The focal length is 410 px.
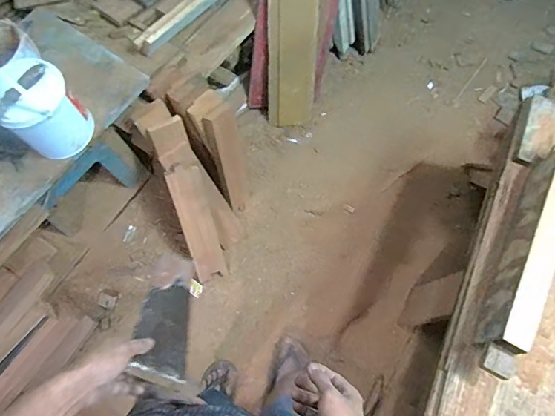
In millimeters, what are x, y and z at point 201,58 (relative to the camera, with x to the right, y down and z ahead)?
(-258, -504, 1350)

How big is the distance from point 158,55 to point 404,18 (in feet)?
4.221

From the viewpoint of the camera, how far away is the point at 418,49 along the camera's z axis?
6.466ft

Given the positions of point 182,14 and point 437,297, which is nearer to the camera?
point 182,14

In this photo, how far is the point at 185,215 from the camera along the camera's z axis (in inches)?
55.05

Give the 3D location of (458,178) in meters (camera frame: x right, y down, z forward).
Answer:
(0.715, -0.121, 1.711)

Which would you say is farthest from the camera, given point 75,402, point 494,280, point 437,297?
point 437,297

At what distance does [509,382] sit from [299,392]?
50.9 cm

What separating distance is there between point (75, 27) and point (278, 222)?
993 millimetres

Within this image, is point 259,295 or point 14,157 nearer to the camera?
point 14,157

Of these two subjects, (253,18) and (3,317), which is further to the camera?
(253,18)

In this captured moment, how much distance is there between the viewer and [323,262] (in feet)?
5.203

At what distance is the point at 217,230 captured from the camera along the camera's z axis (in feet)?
4.858

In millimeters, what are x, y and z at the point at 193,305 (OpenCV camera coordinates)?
(-302, 345, 1452)

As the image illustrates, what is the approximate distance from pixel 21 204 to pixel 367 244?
1.194 metres

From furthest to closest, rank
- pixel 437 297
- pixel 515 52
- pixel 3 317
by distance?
pixel 515 52
pixel 437 297
pixel 3 317

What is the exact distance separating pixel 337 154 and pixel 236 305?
2.508ft

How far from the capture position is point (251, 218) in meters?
1.577

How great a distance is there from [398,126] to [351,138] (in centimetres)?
21.8

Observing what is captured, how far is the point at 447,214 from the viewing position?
165.5cm

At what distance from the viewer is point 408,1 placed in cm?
201.7

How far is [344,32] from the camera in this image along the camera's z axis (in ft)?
5.837

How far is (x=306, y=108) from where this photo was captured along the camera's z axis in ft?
5.646
